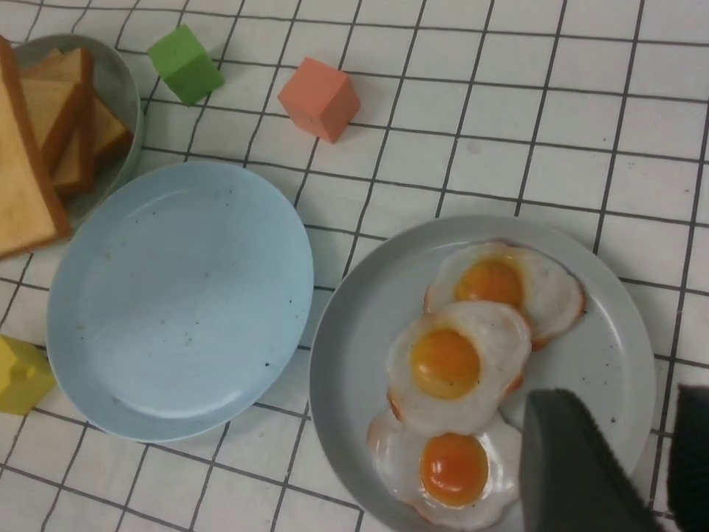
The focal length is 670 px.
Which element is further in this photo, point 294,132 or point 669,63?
point 294,132

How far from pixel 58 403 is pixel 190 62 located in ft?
0.825

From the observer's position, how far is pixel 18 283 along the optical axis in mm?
493

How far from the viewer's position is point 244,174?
454mm

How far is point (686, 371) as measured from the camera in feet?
1.169

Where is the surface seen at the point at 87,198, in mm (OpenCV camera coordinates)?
(-196, -49, 494)

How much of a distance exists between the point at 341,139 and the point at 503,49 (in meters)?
0.125

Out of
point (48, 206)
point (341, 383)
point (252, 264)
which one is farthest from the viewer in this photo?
point (252, 264)

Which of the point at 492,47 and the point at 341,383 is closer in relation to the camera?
the point at 341,383

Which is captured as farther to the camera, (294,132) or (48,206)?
(294,132)

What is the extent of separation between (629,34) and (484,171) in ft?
0.428

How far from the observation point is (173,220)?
47.5cm

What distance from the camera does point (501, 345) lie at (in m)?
0.366

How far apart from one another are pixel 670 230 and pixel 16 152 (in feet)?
1.195

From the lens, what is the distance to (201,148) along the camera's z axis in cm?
49.5

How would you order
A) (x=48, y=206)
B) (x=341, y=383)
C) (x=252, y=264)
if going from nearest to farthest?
(x=48, y=206) → (x=341, y=383) → (x=252, y=264)

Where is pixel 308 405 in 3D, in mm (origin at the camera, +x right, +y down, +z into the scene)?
(-28, 84, 403)

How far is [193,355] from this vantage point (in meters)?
0.435

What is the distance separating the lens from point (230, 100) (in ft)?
1.654

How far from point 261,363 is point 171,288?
0.089 metres

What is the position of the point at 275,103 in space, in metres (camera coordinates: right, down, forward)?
(-0.058, -0.119, 0.492)

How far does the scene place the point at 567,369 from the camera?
1.214 feet

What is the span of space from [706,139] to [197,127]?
0.342 m
